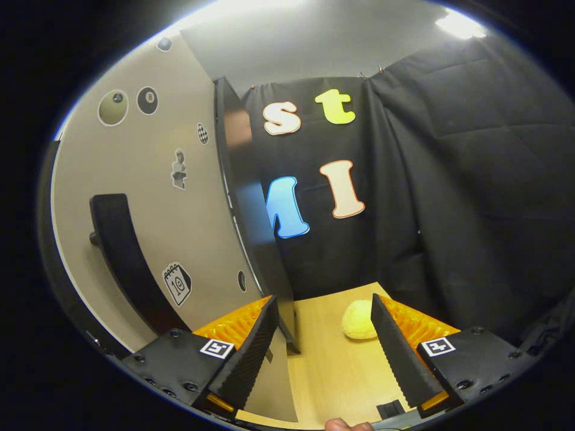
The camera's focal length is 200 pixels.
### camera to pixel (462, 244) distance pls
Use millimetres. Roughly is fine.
522

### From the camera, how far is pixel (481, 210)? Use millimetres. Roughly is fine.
426

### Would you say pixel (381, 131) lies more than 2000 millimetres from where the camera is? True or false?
false

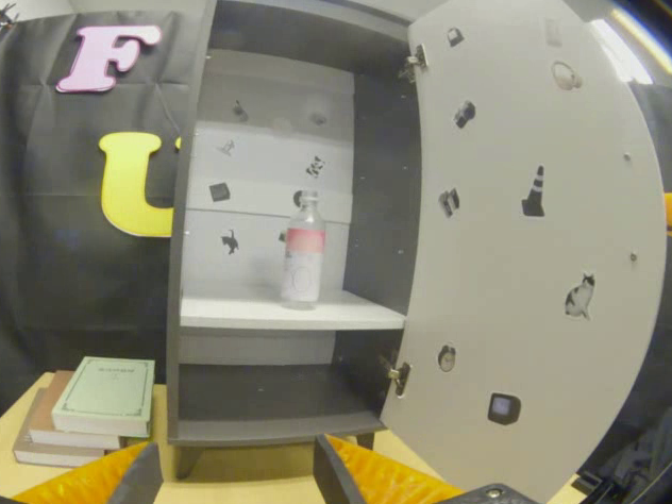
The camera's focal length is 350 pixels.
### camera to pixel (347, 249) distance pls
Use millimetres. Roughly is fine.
796

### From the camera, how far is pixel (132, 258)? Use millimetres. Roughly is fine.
728

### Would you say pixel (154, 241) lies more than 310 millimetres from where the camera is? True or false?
true

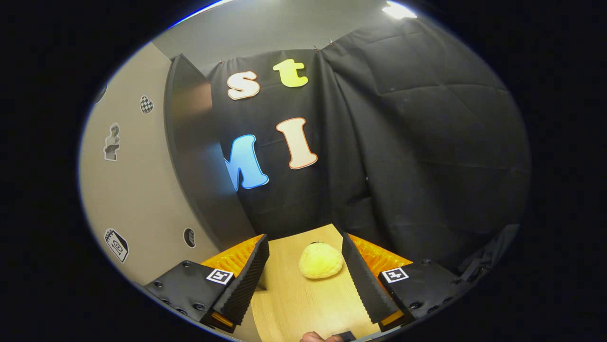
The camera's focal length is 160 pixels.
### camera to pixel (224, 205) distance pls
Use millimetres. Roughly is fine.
421

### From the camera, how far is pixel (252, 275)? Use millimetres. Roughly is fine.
84

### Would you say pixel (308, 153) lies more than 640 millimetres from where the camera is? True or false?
true

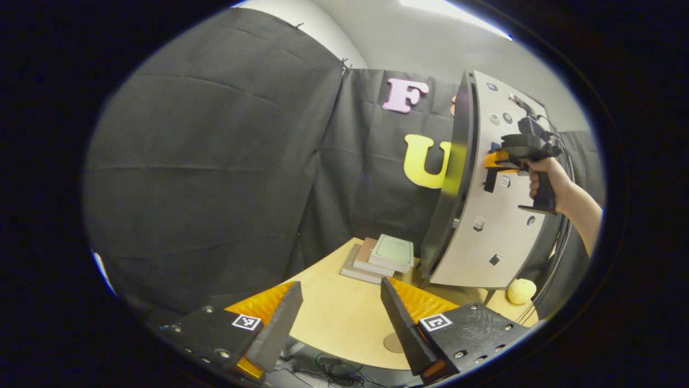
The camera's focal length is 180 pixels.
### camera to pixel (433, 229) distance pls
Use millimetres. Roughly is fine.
627

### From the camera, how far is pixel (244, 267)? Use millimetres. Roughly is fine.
726

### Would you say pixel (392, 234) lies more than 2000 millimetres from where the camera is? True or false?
false

